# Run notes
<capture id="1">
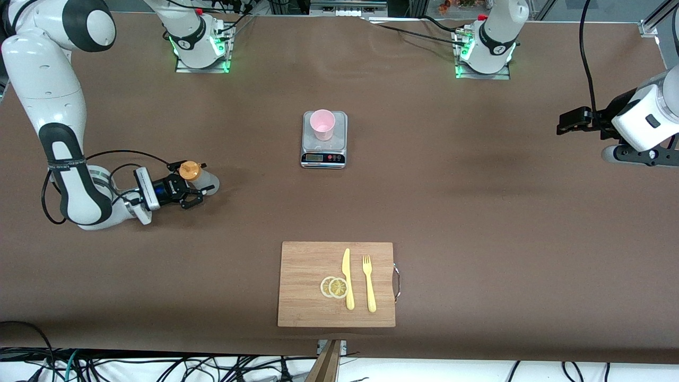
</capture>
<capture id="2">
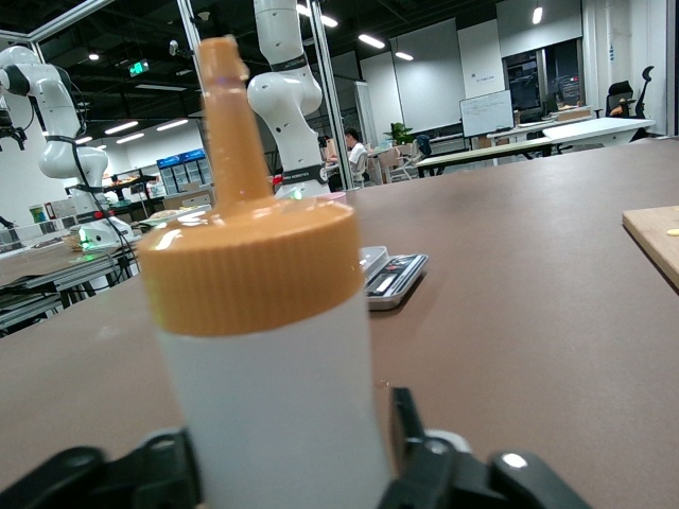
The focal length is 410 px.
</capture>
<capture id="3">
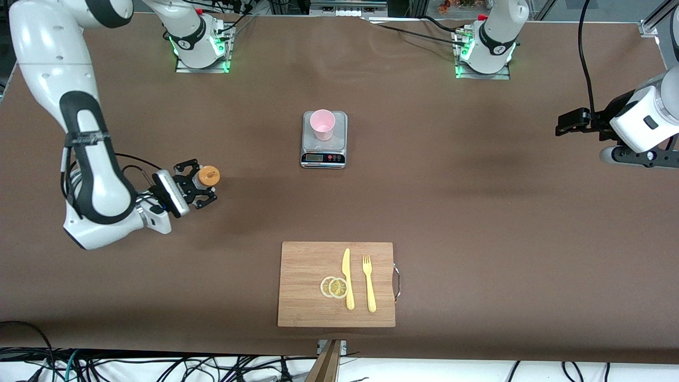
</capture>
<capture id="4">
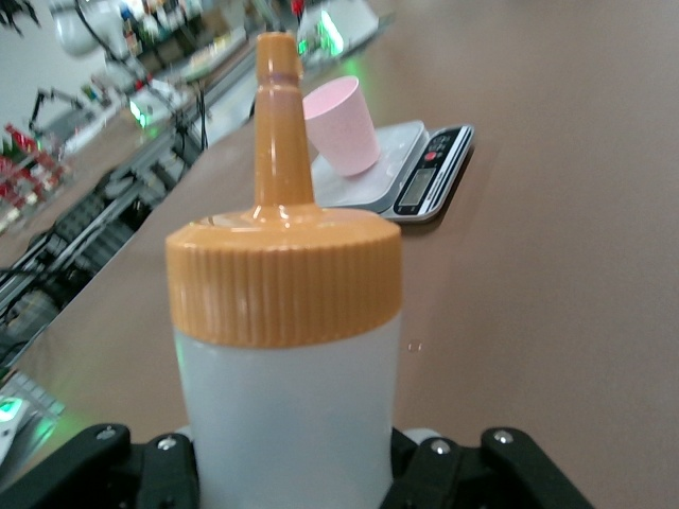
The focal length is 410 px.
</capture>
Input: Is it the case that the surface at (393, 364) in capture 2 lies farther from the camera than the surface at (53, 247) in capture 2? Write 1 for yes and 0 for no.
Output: 0
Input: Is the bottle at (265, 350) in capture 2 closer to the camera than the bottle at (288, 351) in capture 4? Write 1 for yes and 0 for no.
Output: 0
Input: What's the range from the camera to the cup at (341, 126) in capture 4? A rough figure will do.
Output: 41 cm
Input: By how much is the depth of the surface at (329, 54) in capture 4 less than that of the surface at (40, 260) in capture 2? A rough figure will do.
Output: 67 cm
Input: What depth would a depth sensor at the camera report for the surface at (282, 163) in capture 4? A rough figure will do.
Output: 9 cm
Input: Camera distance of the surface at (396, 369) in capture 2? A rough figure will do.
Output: 32 cm
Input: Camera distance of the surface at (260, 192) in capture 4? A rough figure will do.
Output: 9 cm
